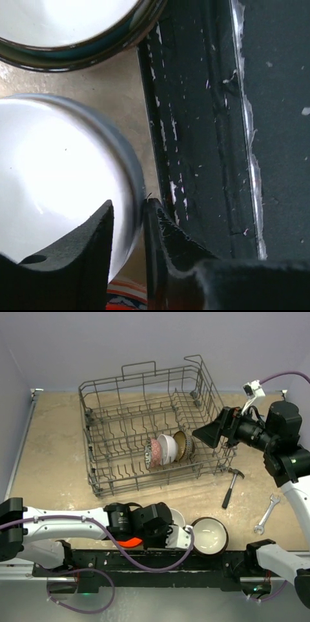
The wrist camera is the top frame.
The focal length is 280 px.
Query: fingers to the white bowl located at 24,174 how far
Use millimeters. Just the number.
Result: 75
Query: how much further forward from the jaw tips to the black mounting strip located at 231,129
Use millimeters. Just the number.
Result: 67
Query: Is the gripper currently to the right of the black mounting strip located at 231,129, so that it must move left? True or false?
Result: false
